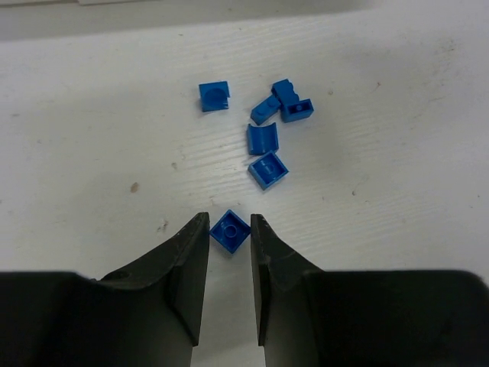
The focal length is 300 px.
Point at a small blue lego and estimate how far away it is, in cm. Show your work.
Pixel: (230, 231)
Edge pixels: (220, 243), (241, 219)
Size in pixels = √((241 - 220)² + (243 - 219)²) = 32 px
True size ≈ 1.6 cm
Distance = focal length · true size / size in pixels = 300 · 1.6 / 32 = 15.0 cm
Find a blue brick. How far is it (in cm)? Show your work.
Pixel: (215, 93)
Edge pixels: (201, 98), (229, 94)
Size in pixels = √((229 - 201)² + (98 - 94)²) = 28 px
True size ≈ 1.6 cm
Distance = focal length · true size / size in pixels = 300 · 1.6 / 28 = 17.1 cm
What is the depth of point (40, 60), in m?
0.17
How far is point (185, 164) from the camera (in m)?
0.17
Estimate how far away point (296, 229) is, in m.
0.17
